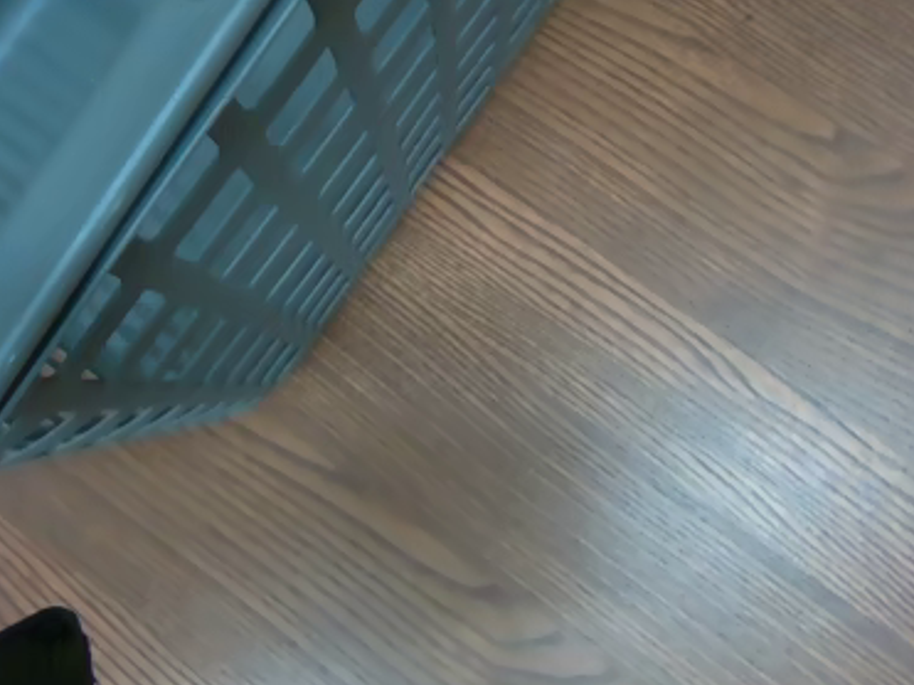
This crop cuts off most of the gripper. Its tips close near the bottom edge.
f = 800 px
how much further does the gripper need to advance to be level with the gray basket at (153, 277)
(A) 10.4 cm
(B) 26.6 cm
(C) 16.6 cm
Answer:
A
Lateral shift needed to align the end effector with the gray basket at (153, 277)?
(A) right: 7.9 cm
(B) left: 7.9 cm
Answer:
B
